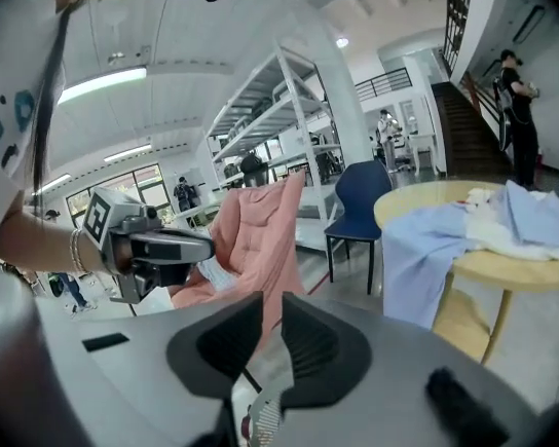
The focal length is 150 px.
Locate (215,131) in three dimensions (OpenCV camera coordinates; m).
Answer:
(-1.000, -1.453, 2.085)

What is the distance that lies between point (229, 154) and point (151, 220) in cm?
245.3

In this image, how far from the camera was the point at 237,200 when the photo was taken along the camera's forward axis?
1.01 m

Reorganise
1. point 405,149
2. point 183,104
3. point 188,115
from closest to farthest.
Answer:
1. point 183,104
2. point 188,115
3. point 405,149

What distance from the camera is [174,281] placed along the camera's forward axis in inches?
7.84

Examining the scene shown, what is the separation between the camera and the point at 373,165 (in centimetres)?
105.1

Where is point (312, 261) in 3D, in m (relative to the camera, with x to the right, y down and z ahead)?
(0.333, 0.379, 1.512)

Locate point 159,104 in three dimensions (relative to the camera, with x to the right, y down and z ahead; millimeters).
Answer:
(-2254, -2255, 1992)

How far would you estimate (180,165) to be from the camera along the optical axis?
461.8 centimetres

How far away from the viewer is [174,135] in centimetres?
347.4

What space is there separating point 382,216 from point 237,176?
6.259 ft

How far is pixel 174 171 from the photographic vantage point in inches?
178.03

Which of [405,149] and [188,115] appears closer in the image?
[188,115]

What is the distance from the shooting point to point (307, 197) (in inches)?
57.12

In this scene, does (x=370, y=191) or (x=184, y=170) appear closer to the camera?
(x=370, y=191)

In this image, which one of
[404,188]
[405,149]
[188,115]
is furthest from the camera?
[405,149]

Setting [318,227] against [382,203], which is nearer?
[382,203]

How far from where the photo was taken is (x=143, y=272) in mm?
167

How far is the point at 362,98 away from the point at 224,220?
25.158ft

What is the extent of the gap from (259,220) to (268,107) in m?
1.24

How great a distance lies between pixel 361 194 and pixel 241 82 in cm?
270.4

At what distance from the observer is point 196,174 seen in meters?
4.85

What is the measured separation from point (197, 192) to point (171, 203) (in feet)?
3.69
